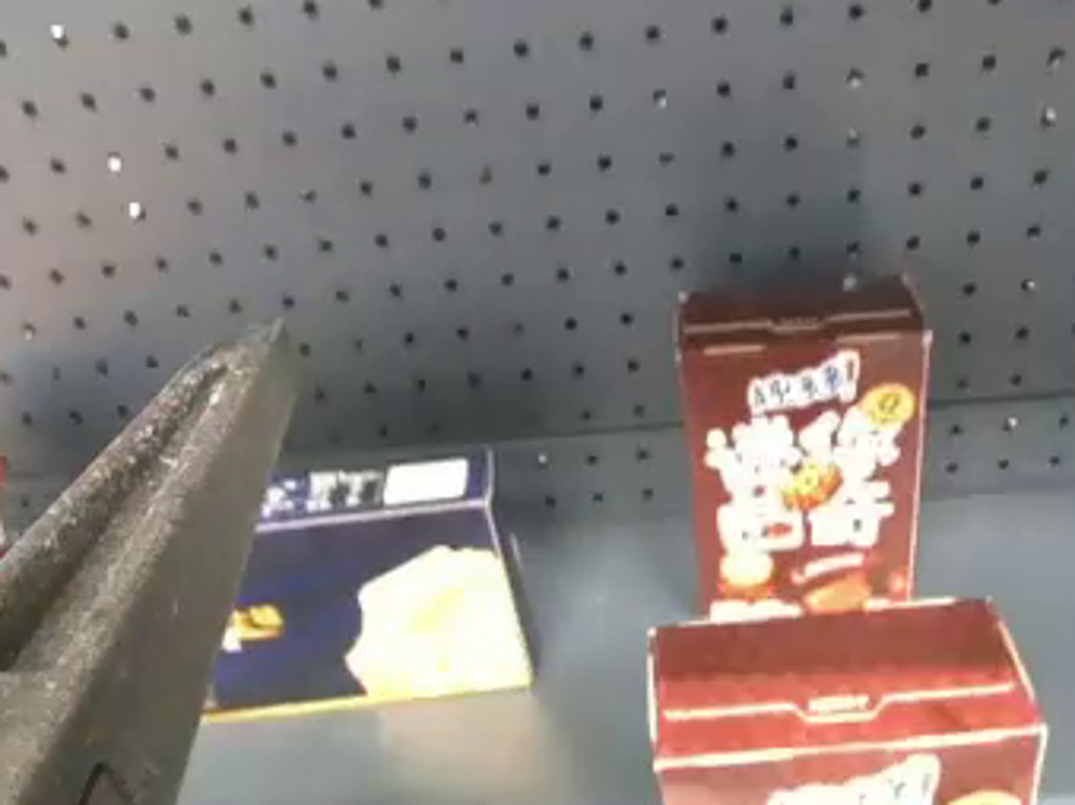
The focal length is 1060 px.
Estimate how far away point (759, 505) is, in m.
0.42
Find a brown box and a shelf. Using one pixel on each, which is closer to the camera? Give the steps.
Brown box: at (845, 771), depth ≈ 23.8 cm
Shelf: at (578, 717), depth ≈ 43.4 cm
Comparison: 23.8 < 43.4
Closer to the camera: brown box
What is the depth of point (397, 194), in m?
0.42
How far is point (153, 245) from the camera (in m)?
0.43
